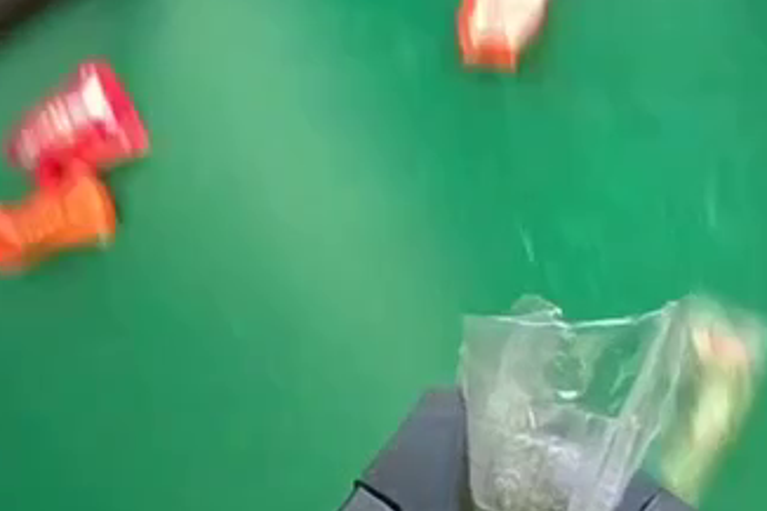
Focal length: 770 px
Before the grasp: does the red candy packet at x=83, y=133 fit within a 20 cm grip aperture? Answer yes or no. yes
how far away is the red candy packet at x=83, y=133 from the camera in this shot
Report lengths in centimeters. 42.3 cm
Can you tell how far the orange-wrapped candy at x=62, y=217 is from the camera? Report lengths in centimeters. 40.4 cm
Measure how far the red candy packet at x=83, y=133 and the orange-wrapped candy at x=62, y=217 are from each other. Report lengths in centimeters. 5.2 cm
